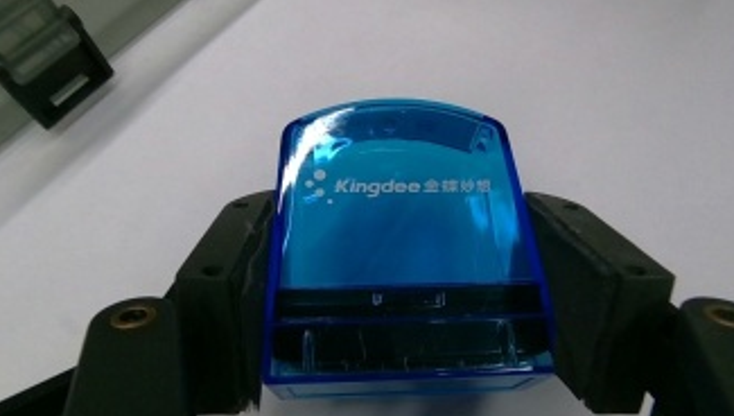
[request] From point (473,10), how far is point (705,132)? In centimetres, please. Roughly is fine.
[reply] Around 8 centimetres, point to point.
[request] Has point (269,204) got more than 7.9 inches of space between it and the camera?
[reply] no
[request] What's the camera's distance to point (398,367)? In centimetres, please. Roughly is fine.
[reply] About 8 centimetres from the camera.
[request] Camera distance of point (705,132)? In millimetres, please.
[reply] It's 147 millimetres away.
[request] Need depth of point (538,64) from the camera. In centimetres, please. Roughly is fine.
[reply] The camera is 16 centimetres from point (538,64).
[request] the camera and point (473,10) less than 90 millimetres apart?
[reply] no
